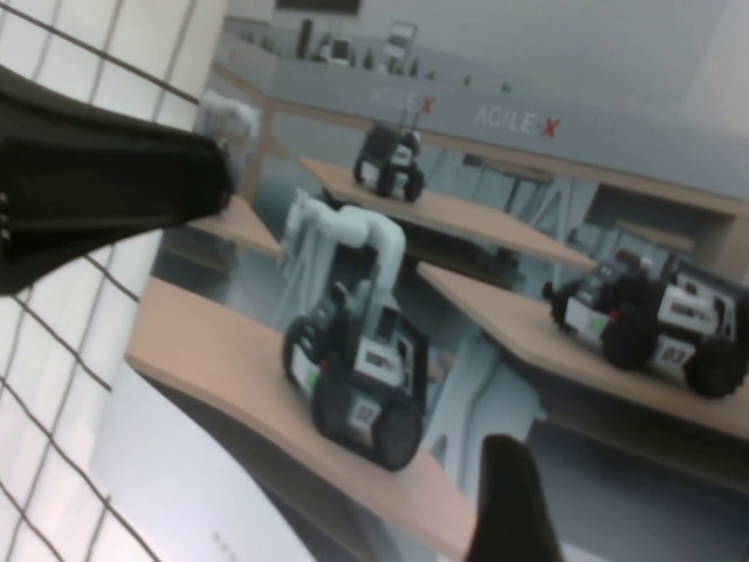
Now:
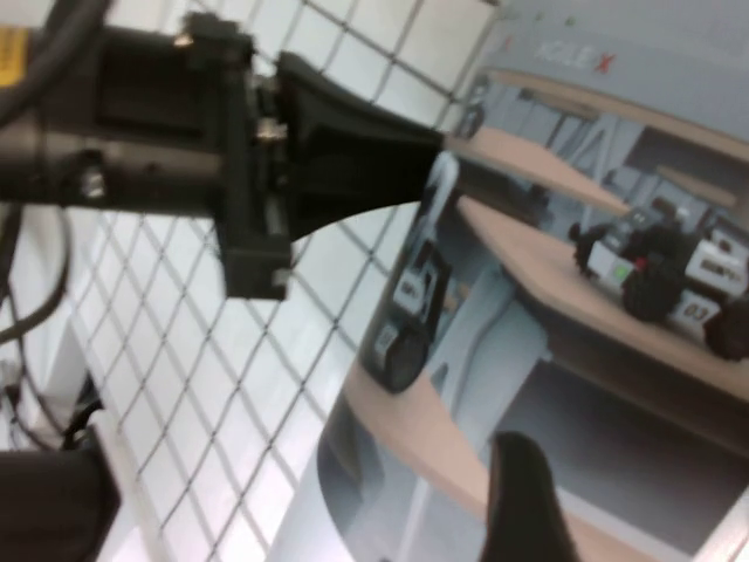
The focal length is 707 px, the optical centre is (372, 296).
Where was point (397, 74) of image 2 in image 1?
[111, 71]
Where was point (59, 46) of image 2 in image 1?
moved
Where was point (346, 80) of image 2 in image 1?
[59, 85]
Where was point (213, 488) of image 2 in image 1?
out of view
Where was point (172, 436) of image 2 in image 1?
out of view
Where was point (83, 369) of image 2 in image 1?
out of view
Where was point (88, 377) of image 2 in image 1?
out of view
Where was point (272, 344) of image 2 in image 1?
[13, 392]
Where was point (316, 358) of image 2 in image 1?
[63, 397]
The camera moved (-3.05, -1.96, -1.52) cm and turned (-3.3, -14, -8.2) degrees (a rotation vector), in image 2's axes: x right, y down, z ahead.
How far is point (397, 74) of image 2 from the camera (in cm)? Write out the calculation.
Match in image 1: (111, 71)
Lens distortion: small
Corrected for the turn = (111, 71) rotated by (3.3, 14, 8.2) degrees = (326, 16)
Parallax in x = 326 − 397 = -71 px
Pixels from centre = 326 − 372 = -46 px
Depth = (focal length × move right − pixels from centre × move ahead) / parallax = (707 × (-3.05) − (-46) × (-1.52)) / (-71) = (-2156.35 − 69.92) / (-71) = -2226.27 / (-71) = 31.4 cm
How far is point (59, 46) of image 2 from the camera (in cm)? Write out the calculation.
Match in image 1: it moved, so can't triangulate
Depth by eye ≈ 19.2 cm
